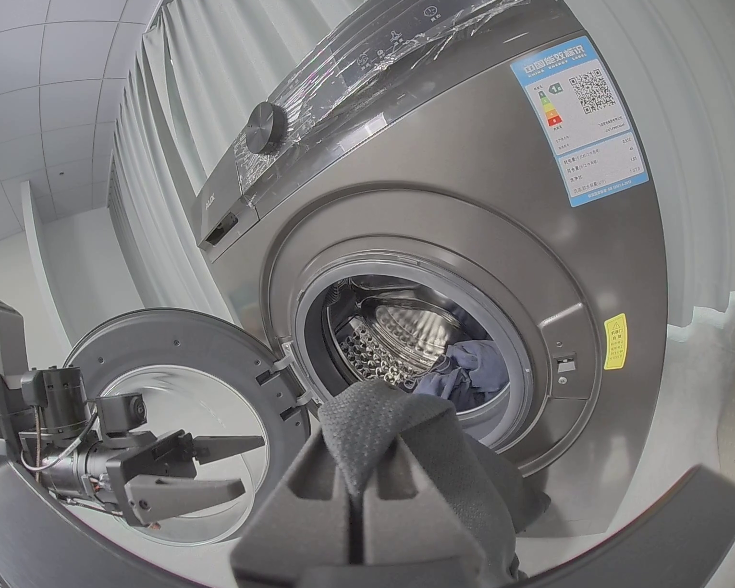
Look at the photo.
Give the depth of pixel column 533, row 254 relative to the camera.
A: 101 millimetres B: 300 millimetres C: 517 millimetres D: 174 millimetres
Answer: D
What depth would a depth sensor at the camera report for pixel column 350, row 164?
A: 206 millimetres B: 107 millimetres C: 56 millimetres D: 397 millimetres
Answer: A
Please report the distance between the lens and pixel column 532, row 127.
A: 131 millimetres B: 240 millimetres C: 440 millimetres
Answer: A
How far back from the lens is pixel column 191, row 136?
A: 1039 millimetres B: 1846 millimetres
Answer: A
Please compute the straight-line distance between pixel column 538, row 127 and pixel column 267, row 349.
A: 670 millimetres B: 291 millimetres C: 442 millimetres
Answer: C
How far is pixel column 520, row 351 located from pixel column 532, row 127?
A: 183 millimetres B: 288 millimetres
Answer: A
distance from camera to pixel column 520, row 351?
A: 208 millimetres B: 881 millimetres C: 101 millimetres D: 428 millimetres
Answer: A
